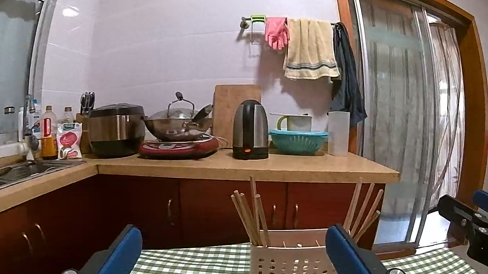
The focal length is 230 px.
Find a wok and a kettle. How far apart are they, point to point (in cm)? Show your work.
Wok: at (179, 124), depth ≈ 92.2 cm
Kettle: at (250, 129), depth ≈ 86.5 cm
Offset in the image plane ≈ 29.1 cm
Depth offset = 92.2 − 86.5 = 5.7 cm
Straight-line distance = √(offset in the image plane² + depth offset²) = √(29.1² + 5.7²) = 29.7 cm
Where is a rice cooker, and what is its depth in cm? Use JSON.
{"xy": [116, 129], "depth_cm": 91.5}
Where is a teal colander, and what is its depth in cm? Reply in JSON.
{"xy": [298, 141], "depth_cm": 98.8}
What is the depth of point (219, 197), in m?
0.77
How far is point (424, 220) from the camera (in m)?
1.33
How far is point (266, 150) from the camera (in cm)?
93.1
